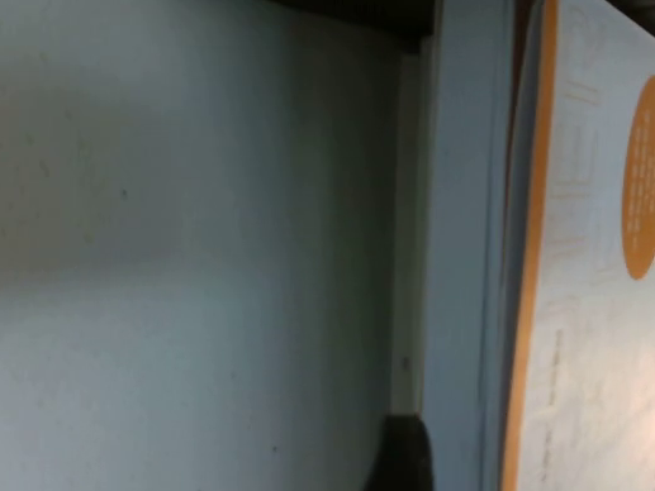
> Does pixel <298, 246> appear closer to the camera than pixel <186, 46> in this picture?
[A] Yes
[B] No
[B] No
> Find the depth of pixel <27, 53>.
[A] 77 millimeters
[B] 135 millimeters
[B] 135 millimeters
> I need to know: is pixel <471, 272> nearer the camera than pixel <3, 162> is?
[A] No
[B] Yes
[A] No
> What's the z-distance of pixel <457, 241> from the camera?
[A] 153 millimeters
[B] 289 millimeters
[C] 81 millimeters
[D] 43 millimeters
[A] 153 millimeters
> Pixel <133, 234> — depth?
[A] 86 millimeters
[B] 48 millimeters
[C] 154 millimeters
[C] 154 millimeters
> Estimate the distance that separates pixel <457, 241> and pixel <298, 246>.
[A] 107 millimeters
[B] 58 millimeters
[B] 58 millimeters
> What's the length of the vector from pixel <27, 53> to pixel <471, 272>?
[A] 45 millimeters
[B] 11 millimeters
[C] 23 millimeters
[D] 91 millimeters
[D] 91 millimeters
